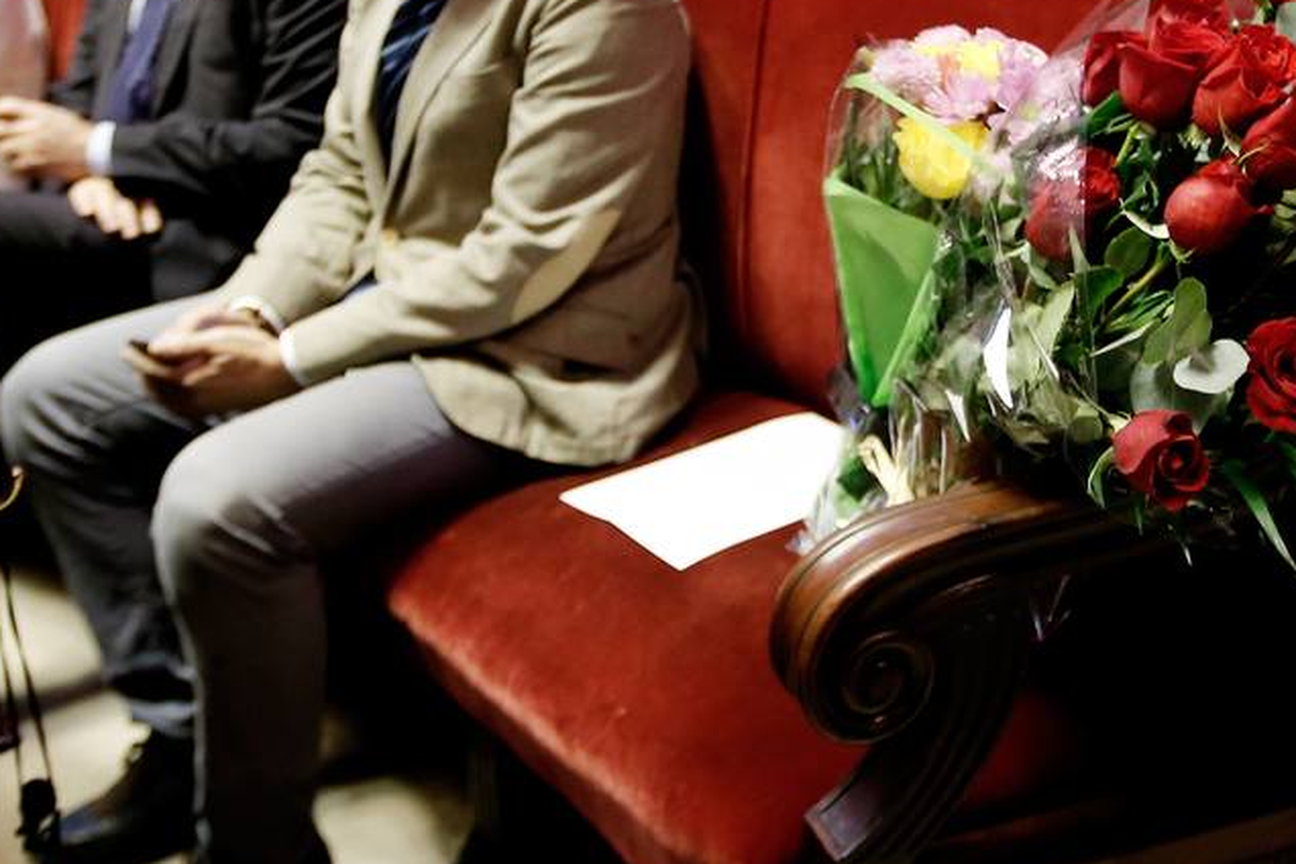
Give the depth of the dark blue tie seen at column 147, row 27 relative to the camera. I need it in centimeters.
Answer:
250.0 centimeters.
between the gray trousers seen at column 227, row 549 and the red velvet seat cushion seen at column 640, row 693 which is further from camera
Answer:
The gray trousers.
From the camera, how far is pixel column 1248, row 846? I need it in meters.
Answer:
1.407 meters.
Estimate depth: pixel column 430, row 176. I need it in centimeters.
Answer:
197.0 centimeters.
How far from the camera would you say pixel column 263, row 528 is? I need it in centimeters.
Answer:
177.7 centimeters.
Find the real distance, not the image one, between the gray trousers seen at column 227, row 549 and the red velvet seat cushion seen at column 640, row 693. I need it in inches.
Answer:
18.4 inches.
